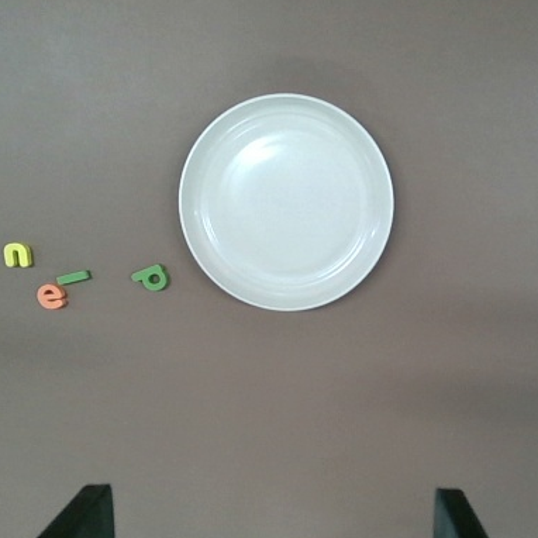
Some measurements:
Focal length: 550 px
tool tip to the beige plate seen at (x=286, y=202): 39.2 cm.
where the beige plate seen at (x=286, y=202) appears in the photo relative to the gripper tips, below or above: Above.
